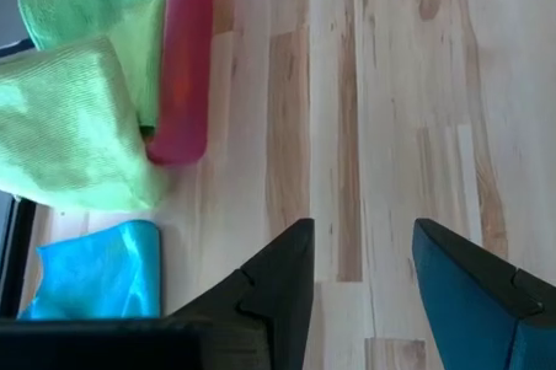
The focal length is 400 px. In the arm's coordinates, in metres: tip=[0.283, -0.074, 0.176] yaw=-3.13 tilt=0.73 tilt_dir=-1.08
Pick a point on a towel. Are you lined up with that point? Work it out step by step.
Towel: at (39, 129)
Going straight down, the gripper lands at: (455, 266)
Offset right in the picture ≈ -0.281 m
Offset up in the picture ≈ 0.102 m
Picture right, in the arm's axes = (cos(yaw), sin(yaw)) = (cos(-3.13), sin(-3.13)) = (-1.000, -0.012)
Picture up, in the arm's axes = (-sin(yaw), cos(yaw)) = (0.012, -1.000)
Move = offset right × picture right + offset up × picture up = -0.281 × (-1.000, -0.012) + 0.102 × (0.012, -1.000) = (0.282, -0.099) m
Goal = tip + move = (0.283, -0.074) + (0.282, -0.099) = (0.565, -0.173) m
Length of the move = √(0.282² + (-0.099)²) = 0.299 m
Lined up (within 0.02 m)? 0.299 ≥ 0.02, so no
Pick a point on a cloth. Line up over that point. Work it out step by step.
Cloth: at (102, 280)
Going straight down, the gripper lands at: (455, 266)
Offset right in the picture ≈ -0.334 m
Offset up in the picture ≈ -0.007 m
Picture right, in the arm's axes = (cos(yaw), sin(yaw)) = (cos(-3.13), sin(-3.13)) = (-1.000, -0.012)
Picture up, in the arm's axes = (-sin(yaw), cos(yaw)) = (0.012, -1.000)
Move = offset right × picture right + offset up × picture up = -0.334 × (-1.000, -0.012) + (-0.007) × (0.012, -1.000) = (0.334, 0.011) m
Goal = tip + move = (0.283, -0.074) + (0.334, 0.011) = (0.617, -0.063) m
Length of the move = √(0.334² + 0.011²) = 0.334 m
Lined up already (within 0.02 m)? 0.334 ≥ 0.02, so no
